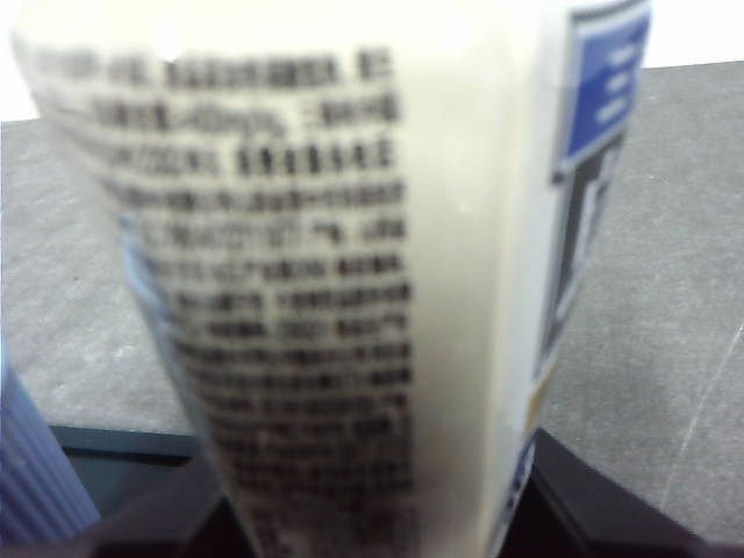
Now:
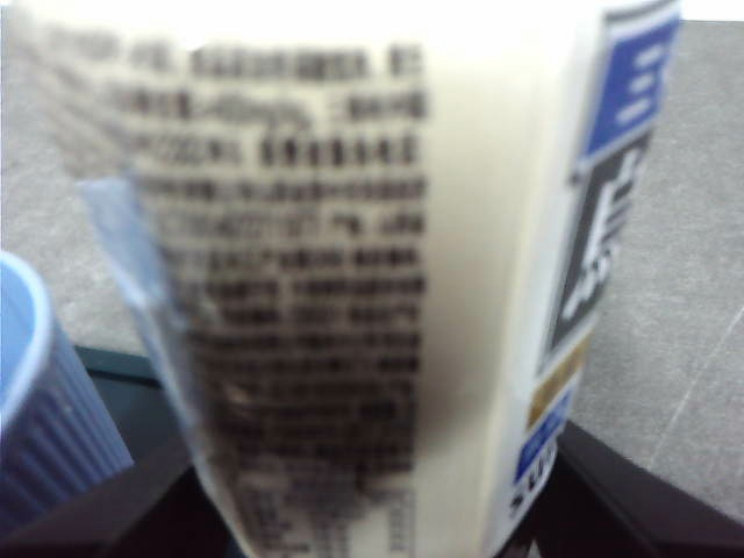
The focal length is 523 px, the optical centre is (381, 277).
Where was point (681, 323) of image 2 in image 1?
[679, 348]
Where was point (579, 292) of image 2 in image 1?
moved
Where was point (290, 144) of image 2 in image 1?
moved
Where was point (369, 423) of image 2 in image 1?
moved
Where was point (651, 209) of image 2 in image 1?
[635, 241]
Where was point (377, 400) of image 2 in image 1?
moved
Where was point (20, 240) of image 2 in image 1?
[15, 329]
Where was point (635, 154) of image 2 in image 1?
moved
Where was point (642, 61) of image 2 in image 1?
moved
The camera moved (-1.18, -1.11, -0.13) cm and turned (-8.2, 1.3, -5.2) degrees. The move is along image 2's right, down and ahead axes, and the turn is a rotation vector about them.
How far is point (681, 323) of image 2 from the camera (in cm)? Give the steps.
In image 1: (679, 348)
Lens distortion: small
With the camera's turn undone = (679, 348) rotated by (8.2, -1.3, 5.2) degrees = (656, 298)
Shift in x = 656 - 681 = -25 px
Pixels from centre = 656 - 381 = 275 px
Depth = (focal length * move right - pixels from centre * move ahead) / shift = (523 * (-1.18) - 275 * (-0.13)) / (-25) = (-617.14 - (-35.75)) / (-25) = -581.39 / (-25) = 23.3 cm
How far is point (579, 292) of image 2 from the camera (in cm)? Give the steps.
In image 1: it moved, so can't triangulate
Depth ≈ 6.2 cm
